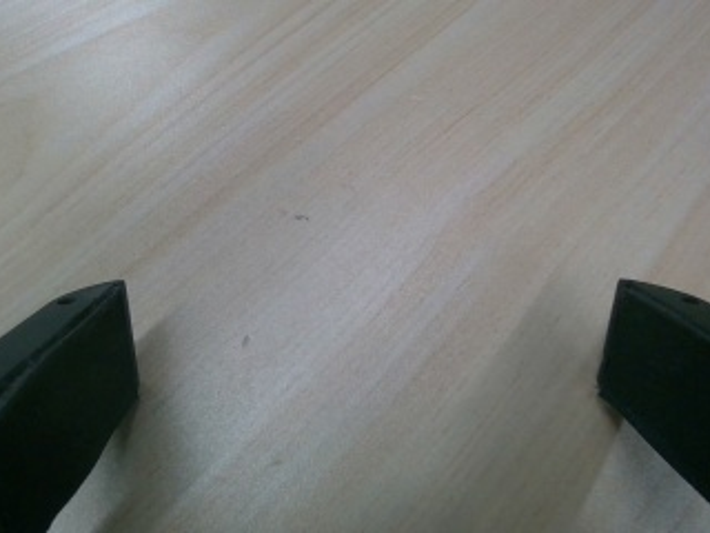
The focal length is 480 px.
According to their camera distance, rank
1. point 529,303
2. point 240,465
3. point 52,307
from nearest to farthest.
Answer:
point 52,307 → point 240,465 → point 529,303

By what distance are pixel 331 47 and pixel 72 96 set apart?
0.246 feet

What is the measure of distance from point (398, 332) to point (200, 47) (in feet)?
0.34

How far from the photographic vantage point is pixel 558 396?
0.10 metres

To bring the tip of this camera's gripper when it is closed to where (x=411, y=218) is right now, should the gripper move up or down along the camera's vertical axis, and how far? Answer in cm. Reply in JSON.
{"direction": "up", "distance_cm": 1.9}

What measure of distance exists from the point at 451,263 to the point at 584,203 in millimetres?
40

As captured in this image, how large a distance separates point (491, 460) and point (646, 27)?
0.14 metres

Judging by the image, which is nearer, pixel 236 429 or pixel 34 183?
pixel 236 429

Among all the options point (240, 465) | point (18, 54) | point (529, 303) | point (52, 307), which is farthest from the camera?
point (18, 54)

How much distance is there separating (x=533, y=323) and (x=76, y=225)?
108 mm

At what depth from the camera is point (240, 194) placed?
11.7cm

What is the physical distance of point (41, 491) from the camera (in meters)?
0.06

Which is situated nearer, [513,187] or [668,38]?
[513,187]

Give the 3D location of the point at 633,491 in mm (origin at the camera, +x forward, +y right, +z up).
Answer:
(96, 53, -43)

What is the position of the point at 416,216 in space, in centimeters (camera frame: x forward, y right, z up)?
(11.9, 1.5, 1.2)

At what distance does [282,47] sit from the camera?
0.14m

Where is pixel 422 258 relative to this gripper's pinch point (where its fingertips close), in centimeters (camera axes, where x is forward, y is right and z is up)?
(0.0, 1.4, 0.9)

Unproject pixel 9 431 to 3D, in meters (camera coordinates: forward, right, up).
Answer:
(0.053, -0.040, -0.019)

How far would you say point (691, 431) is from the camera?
0.242ft

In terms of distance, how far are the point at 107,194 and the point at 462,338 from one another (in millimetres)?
91

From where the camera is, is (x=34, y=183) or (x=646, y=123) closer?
(x=34, y=183)

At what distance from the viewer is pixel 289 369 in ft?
0.33

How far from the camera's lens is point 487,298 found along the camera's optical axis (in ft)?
0.36

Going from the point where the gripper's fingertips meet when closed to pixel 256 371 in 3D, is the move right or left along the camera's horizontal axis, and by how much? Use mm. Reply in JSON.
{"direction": "left", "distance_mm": 22}

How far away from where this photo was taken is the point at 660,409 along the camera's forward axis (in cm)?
7.8

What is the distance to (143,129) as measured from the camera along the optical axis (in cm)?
12.3

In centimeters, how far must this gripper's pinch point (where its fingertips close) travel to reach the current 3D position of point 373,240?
1.4
